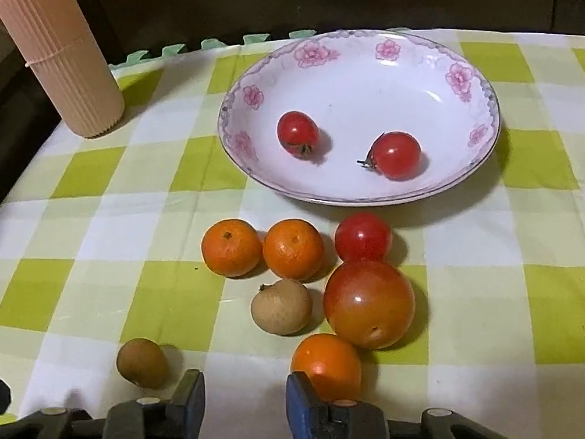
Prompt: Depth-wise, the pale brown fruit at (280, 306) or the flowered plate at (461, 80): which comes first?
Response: pale brown fruit

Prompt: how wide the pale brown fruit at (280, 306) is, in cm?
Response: 3.0

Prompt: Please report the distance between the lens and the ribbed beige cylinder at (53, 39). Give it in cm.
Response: 26.5

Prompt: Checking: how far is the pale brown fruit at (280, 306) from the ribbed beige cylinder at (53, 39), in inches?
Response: 10.1

